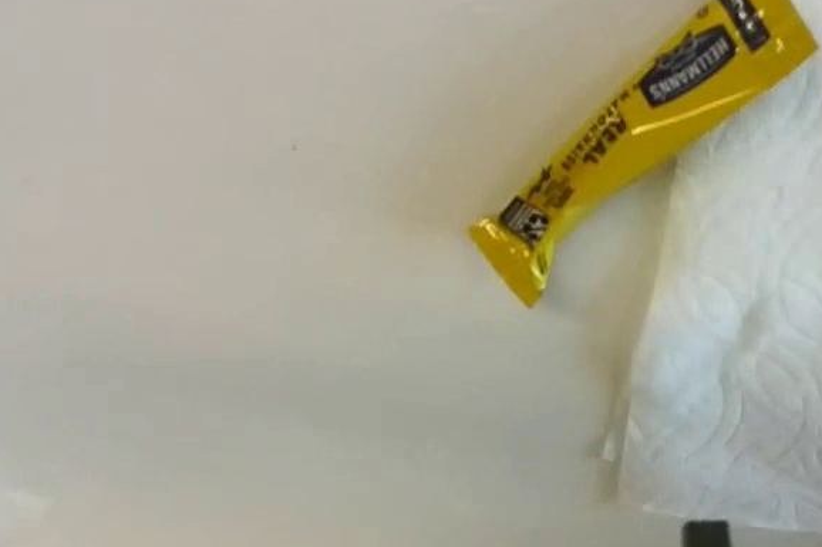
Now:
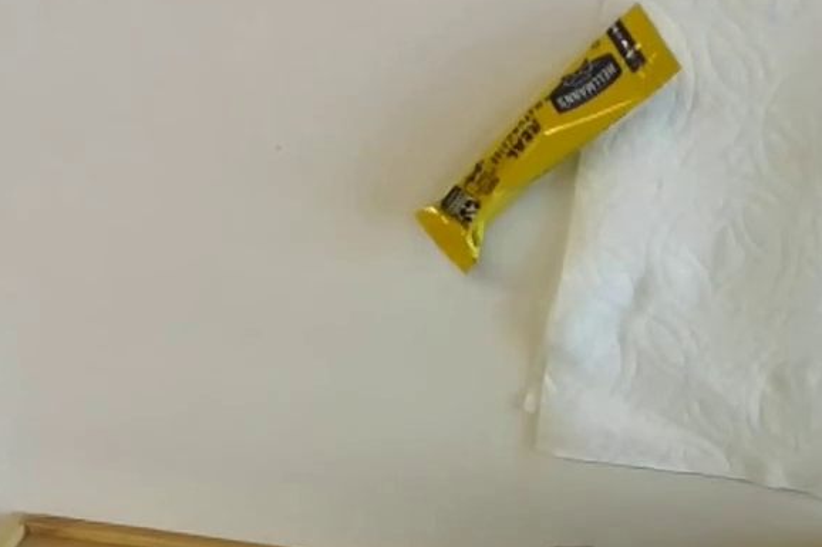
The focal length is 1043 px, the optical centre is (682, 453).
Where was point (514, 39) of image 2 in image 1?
[593, 4]
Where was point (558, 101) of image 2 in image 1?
[650, 90]
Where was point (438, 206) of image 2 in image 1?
[496, 221]
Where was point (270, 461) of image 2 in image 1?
[304, 508]
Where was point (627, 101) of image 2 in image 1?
[744, 91]
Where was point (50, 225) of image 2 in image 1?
[25, 240]
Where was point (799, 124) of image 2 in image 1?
out of view
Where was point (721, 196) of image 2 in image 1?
out of view
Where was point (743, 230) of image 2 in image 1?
out of view
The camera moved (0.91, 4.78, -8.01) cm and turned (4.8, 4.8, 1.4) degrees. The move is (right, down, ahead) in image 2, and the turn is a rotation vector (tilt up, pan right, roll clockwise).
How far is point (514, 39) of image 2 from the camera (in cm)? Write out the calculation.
Same point in image 1: (593, 4)
Lens distortion: small
Without the rotation = (593, 4) rotated by (-4.8, -4.8, -1.4) degrees = (499, 103)
Shift in y = 103 − 39 = 64 px
Pixels from centre = 103 − 453 = -350 px
Depth = (focal length × move down − pixels from centre × move ahead) ÷ shift = (1043 × 4.78 − (-350) × (-8.01)) ÷ 64 = (4985.54 − 2803.5) ÷ 64 = 2182.04 ÷ 64 = 34.1 cm
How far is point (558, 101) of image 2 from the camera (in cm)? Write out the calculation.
Same point in image 1: (650, 90)
Lens distortion: small
Without the rotation = (650, 90) rotated by (-4.8, -4.8, -1.4) degrees = (556, 185)
Shift in y = 185 − 101 = 84 px
Pixels from centre = 185 − 453 = -268 px
Depth = (focal length × move down − pixels from centre × move ahead) ÷ shift = (1043 × 4.78 − (-268) × (-8.01)) ÷ 84 = (4985.54 − 2146.68) ÷ 84 = 2838.86 ÷ 84 = 33.8 cm
